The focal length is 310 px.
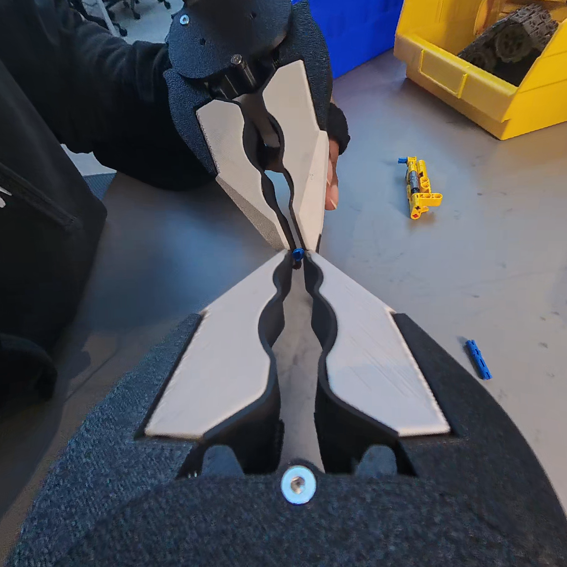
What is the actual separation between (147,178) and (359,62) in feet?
1.148

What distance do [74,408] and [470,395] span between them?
0.222 m

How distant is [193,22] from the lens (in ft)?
0.573

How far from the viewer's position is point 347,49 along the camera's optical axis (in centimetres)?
41.6

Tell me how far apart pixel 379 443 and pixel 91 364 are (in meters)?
0.215

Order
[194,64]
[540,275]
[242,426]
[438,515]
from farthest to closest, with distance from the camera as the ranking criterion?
[540,275]
[194,64]
[242,426]
[438,515]

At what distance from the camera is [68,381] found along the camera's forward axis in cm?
21.2

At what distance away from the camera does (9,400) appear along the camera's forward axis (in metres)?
0.208

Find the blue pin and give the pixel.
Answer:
(296, 254)

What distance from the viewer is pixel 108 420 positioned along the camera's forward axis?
68 millimetres

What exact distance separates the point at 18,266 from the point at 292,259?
0.186 metres

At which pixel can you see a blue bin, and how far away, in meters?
(353,26), 0.398 meters

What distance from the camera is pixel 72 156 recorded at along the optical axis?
389 millimetres

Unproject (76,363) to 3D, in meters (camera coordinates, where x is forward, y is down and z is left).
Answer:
(0.219, 0.054, 0.138)

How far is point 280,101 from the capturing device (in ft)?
0.525

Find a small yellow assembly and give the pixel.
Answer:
(418,188)

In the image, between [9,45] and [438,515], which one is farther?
[9,45]

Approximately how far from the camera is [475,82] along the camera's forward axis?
0.289m

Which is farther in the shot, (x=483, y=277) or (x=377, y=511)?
(x=483, y=277)

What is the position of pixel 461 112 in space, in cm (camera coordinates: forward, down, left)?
(33.8, -19.4, -20.3)
